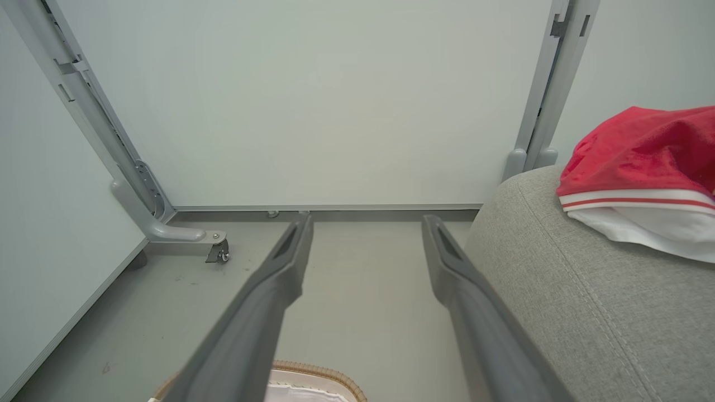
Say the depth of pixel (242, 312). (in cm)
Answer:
6.7 cm
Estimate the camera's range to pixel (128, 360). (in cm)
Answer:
53.4 cm
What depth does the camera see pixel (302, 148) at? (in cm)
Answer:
67.0 cm
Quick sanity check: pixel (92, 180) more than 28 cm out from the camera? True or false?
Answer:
true
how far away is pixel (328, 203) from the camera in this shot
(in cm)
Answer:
76.8 cm
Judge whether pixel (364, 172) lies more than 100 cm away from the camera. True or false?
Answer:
false
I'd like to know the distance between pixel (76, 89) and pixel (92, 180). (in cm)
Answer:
19.4 cm
